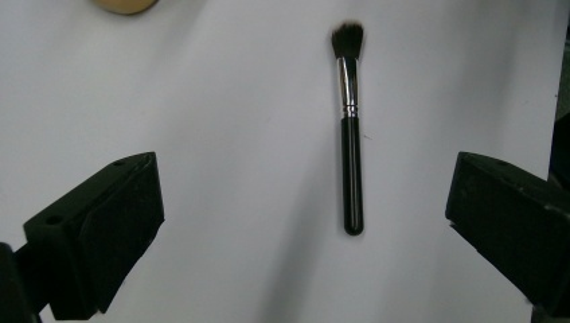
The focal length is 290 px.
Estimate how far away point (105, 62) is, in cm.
21.4
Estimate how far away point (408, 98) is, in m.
0.209
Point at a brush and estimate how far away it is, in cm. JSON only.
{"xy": [350, 147], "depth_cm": 18.7}
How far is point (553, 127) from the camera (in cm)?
20.5
